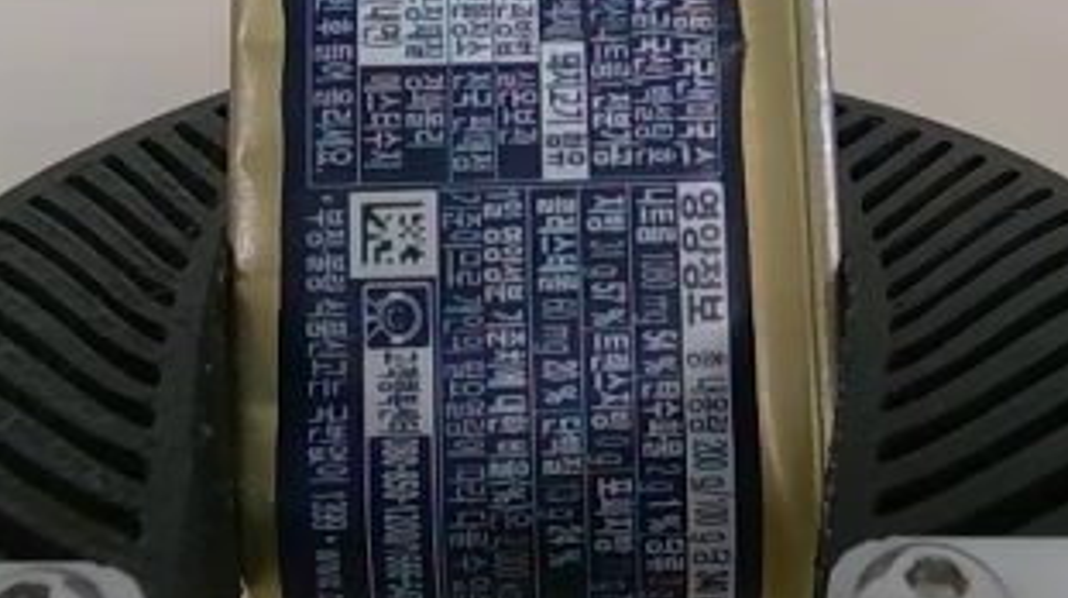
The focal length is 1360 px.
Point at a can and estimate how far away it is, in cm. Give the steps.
Position in the image: (534, 142)
Opposite edges: (232, 146), (829, 125)
Size in the image = sqrt((829 - 232)^2 + (146 - 125)^2) = 597 px
Physical size ≈ 4.5 cm
Depth = focal length * physical size / size in the image = 1360 * 4.5 / 597 = 10.3 cm
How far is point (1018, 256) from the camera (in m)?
0.10
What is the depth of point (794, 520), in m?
0.10
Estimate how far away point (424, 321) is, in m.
0.10
